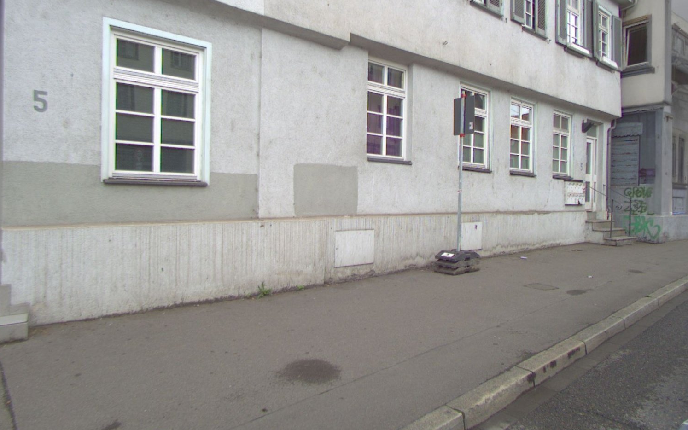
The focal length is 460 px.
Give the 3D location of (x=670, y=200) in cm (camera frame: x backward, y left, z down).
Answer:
(-1360, -949, -43)

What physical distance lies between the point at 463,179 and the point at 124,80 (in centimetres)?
633

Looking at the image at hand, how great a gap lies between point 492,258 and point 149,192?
22.0 feet

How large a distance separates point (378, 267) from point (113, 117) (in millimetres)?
4339

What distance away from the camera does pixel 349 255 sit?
22.8 ft

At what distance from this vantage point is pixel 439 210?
337 inches

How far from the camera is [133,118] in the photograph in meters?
5.04

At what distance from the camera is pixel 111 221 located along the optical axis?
480 cm

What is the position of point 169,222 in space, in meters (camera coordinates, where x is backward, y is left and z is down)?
(-5.15, 1.99, 0.08)

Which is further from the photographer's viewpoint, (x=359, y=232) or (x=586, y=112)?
(x=586, y=112)

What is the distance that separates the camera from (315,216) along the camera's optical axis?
6.53m

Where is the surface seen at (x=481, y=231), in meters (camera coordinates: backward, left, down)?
(-9.33, -2.77, 0.31)

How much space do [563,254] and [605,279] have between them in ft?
8.68

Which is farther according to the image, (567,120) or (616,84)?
(616,84)

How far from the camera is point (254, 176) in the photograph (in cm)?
595

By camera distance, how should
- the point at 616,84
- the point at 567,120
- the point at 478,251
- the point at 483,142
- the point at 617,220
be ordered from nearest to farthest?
the point at 478,251, the point at 483,142, the point at 567,120, the point at 616,84, the point at 617,220

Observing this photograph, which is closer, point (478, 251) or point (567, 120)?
point (478, 251)

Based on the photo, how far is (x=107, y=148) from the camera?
4.80m

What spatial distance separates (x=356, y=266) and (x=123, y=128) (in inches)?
148

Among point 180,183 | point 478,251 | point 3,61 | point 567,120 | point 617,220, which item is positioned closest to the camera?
point 3,61

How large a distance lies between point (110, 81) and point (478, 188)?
23.1ft

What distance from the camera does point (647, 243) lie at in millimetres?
12546

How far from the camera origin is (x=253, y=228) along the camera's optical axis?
19.1ft
